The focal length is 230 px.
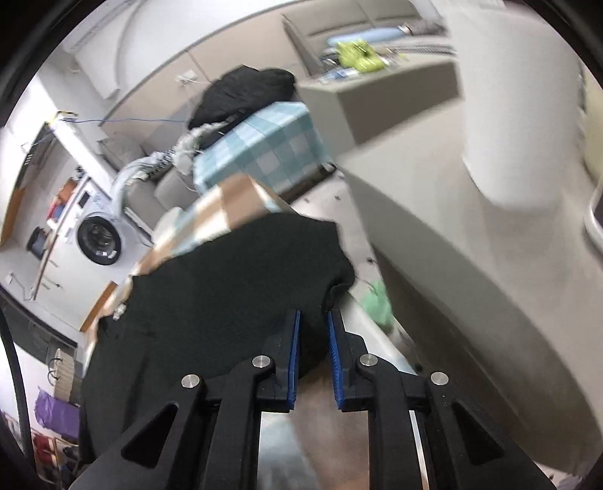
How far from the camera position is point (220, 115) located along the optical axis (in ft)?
4.233

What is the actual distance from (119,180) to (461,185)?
1.898 metres

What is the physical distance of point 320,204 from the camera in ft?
3.239

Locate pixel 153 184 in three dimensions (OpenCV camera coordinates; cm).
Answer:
(-119.4, -59.1, 141.5)

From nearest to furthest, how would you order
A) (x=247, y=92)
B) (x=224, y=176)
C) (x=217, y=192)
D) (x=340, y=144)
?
(x=217, y=192) → (x=340, y=144) → (x=224, y=176) → (x=247, y=92)

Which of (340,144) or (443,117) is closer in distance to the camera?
(443,117)

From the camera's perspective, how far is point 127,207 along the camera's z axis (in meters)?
1.315

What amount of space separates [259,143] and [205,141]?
66.3cm

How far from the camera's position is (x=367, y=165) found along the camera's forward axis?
0.610ft

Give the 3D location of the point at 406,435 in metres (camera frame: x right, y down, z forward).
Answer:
(0.026, 0.046, 0.043)

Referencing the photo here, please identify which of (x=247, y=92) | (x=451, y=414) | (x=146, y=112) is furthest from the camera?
(x=146, y=112)

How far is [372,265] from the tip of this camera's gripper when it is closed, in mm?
592

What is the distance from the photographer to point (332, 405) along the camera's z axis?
14.0 centimetres

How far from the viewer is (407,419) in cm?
4.9

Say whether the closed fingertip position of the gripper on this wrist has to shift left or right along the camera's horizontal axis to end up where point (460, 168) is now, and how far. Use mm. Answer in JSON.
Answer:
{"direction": "right", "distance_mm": 113}

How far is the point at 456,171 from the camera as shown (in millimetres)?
134

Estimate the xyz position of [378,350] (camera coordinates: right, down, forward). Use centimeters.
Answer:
(5.0, 6.3, 14.8)

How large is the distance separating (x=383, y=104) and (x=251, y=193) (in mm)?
437

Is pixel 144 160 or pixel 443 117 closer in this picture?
pixel 443 117

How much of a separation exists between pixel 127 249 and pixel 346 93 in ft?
6.999

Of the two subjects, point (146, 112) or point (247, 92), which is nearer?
point (247, 92)

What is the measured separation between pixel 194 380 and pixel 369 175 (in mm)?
182

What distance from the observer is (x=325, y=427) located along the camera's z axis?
0.132 metres

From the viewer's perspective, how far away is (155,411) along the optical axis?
48mm

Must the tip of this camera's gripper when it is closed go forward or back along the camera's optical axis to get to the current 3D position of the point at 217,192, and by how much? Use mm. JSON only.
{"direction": "forward", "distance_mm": 315}

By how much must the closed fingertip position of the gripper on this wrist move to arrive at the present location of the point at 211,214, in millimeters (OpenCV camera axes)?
(-180, -122, 265)

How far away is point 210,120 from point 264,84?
457 mm
